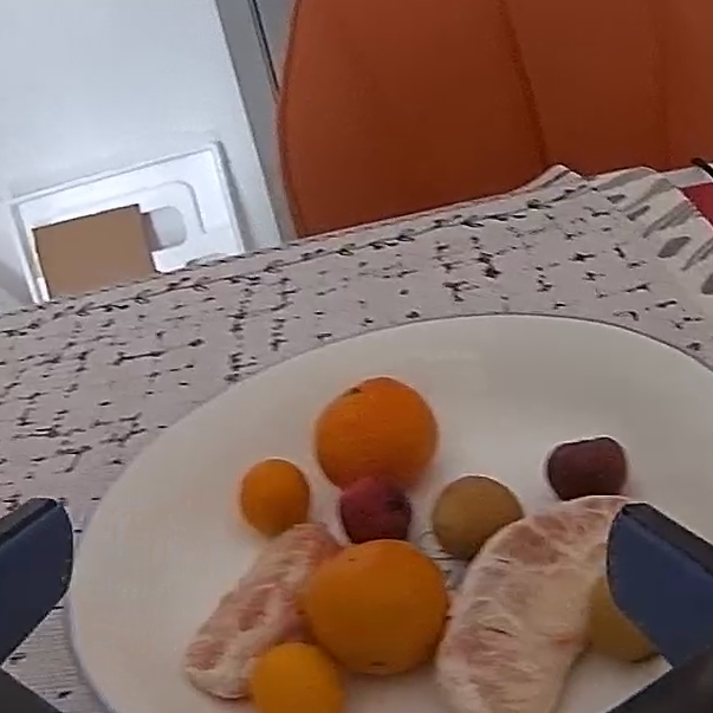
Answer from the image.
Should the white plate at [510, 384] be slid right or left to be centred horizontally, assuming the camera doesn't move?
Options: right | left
left
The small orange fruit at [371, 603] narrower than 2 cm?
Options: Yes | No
No
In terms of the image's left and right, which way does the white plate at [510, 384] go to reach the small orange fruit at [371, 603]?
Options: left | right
left
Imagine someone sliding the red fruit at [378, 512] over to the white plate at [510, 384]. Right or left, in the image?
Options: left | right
right
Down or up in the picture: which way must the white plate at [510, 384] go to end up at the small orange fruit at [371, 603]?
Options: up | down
down
